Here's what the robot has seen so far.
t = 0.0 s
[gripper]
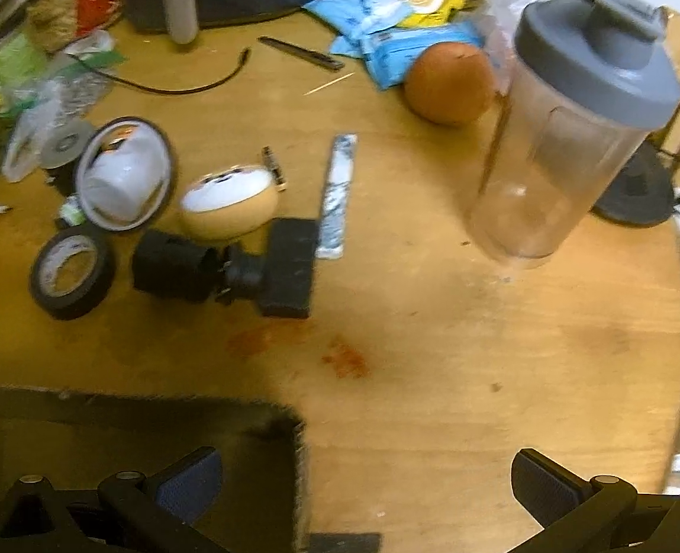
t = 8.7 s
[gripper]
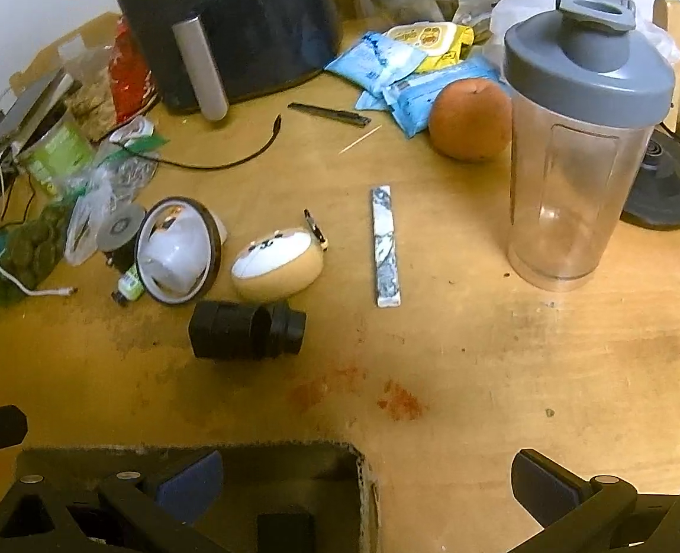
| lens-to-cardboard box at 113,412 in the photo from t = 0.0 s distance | 21 centimetres |
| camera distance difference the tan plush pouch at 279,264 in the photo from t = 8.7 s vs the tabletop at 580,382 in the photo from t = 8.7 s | 6 centimetres |
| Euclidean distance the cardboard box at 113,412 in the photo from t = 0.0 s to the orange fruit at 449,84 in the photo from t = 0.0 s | 34 centimetres |
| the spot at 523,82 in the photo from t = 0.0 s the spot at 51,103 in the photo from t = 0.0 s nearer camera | the spot at 523,82 in the photo from t = 0.0 s |
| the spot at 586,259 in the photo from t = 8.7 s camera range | 26 centimetres |
